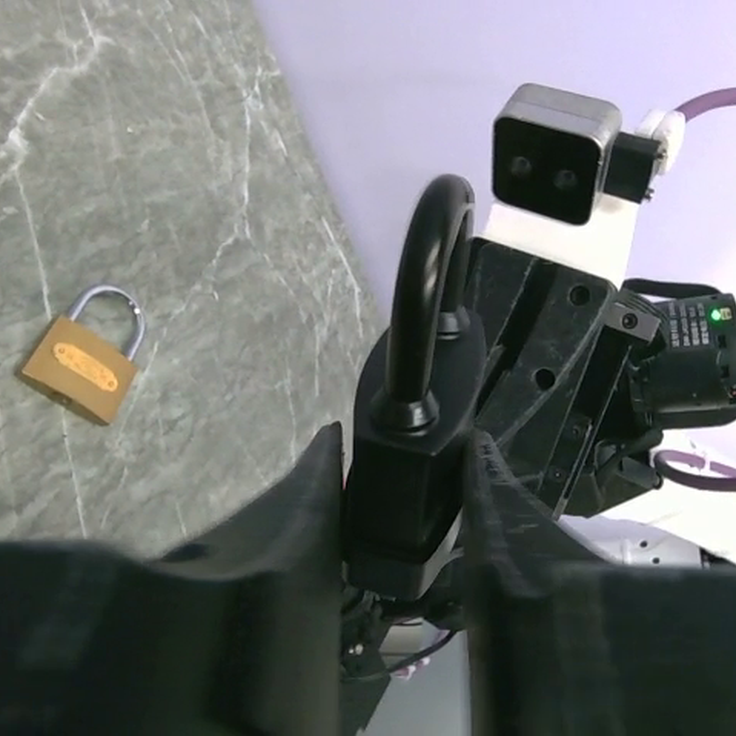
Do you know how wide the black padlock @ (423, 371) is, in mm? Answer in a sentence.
To fit around the black padlock @ (423, 371), the fingers should spread 24 mm.
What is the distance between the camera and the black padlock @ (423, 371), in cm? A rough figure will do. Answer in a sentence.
Looking through the camera, the black padlock @ (423, 371) is about 11 cm away.
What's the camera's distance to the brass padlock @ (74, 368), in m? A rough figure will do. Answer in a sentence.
Along the camera's viewing axis, the brass padlock @ (74, 368) is 0.40 m out.
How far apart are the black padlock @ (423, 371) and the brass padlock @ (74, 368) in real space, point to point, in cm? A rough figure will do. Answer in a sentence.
The vector from the black padlock @ (423, 371) to the brass padlock @ (74, 368) has a length of 38 cm.
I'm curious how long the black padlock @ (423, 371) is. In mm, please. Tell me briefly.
The length of the black padlock @ (423, 371) is about 85 mm.
